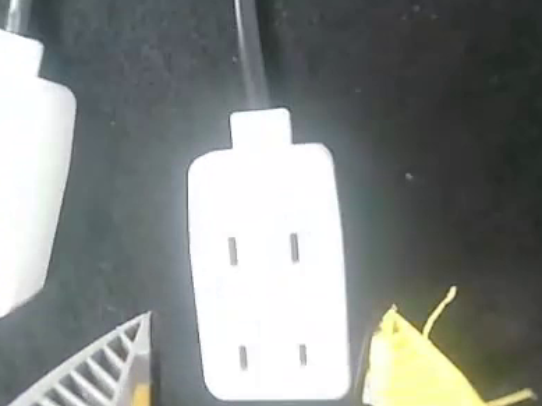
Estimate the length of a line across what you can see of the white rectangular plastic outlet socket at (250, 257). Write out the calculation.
Real span ≈ 2.7 cm
Edge pixels: (190, 261), (343, 251)
Span in pixels = sqrt((343 - 190)^2 + (261 - 251)^2) = 153 px
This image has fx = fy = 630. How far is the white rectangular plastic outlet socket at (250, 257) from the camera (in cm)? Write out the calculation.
Distance from the camera = focal length * real span / span in pixels = 630 * 2.7 / 153 = 11.1 cm
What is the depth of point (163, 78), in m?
0.133
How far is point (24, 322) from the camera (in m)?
0.160
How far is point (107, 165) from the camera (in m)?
0.141
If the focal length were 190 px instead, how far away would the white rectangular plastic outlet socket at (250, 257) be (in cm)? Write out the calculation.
Distance from the camera = focal length * real span / span in pixels = 190 * 2.7 / 153 = 3.4 cm
